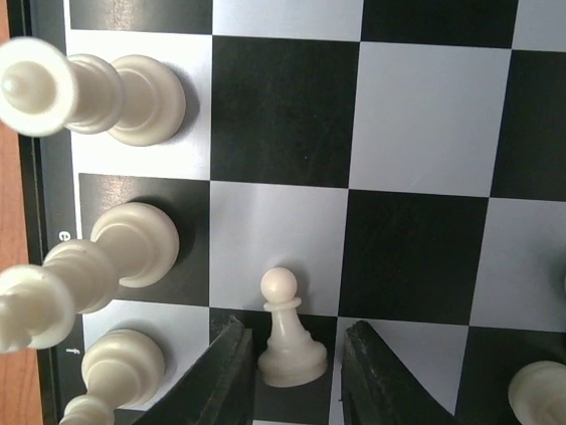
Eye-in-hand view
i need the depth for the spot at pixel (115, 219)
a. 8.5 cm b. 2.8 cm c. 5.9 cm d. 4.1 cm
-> a
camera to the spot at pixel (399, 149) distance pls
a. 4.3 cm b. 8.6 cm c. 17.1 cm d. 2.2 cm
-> b
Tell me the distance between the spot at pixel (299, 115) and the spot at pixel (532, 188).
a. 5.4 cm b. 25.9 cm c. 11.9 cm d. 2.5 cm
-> a
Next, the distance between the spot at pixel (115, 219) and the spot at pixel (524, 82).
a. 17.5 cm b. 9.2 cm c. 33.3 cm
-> b
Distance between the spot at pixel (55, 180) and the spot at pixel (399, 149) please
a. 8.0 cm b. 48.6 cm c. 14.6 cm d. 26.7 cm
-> a
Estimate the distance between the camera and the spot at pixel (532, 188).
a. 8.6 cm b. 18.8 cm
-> a
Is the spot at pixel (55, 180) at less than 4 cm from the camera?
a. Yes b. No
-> b
